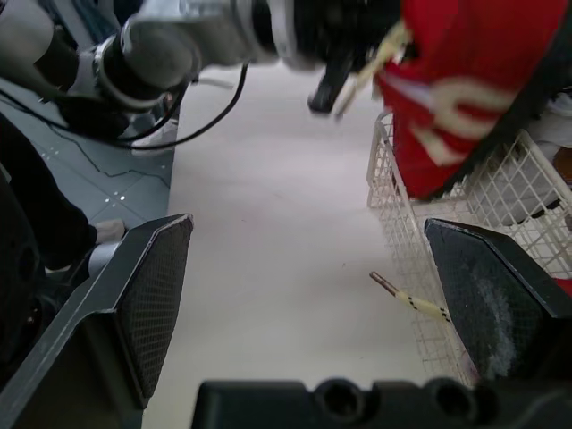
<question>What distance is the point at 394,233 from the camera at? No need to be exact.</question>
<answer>about 31 cm</answer>
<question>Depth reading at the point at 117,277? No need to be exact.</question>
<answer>about 6 cm</answer>
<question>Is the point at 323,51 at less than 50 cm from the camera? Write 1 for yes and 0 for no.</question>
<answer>1</answer>
